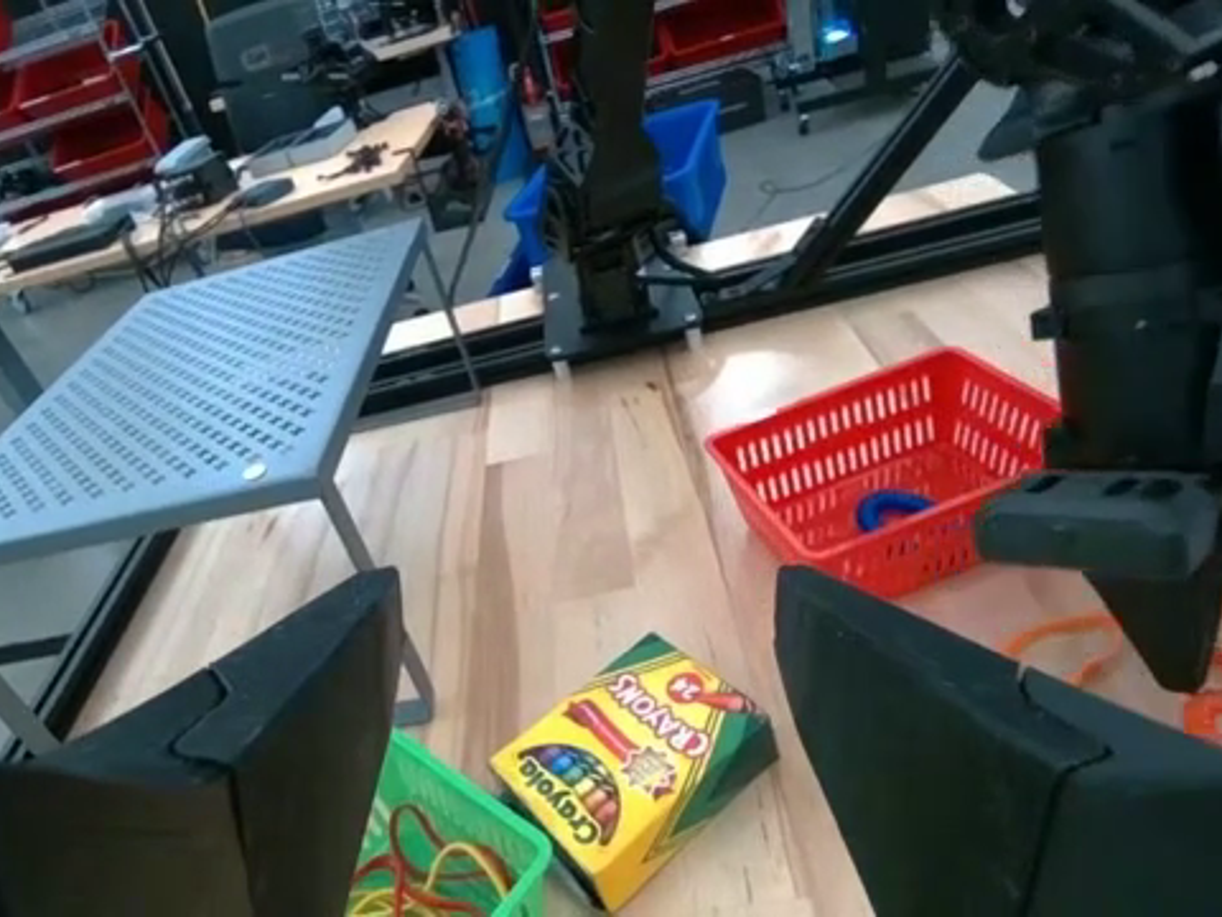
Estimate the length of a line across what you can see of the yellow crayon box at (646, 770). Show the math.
Real size ≈ 7.4 cm
Edge pixels: (580, 690), (695, 829)
Size in pixels = √((695 - 580)² + (829 - 690)²) = 180 px
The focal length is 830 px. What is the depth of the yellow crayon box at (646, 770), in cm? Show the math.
Distance from the camera = focal length · real size / size in pixels = 830 · 7.4 / 180 = 34.1 cm
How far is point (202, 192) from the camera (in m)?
1.99
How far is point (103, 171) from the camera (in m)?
4.01
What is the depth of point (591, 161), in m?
0.56
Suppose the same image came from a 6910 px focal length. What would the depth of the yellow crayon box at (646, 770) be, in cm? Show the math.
Distance from the camera = focal length · real size / size in pixels = 6910 · 7.4 / 180 = 284.1 cm
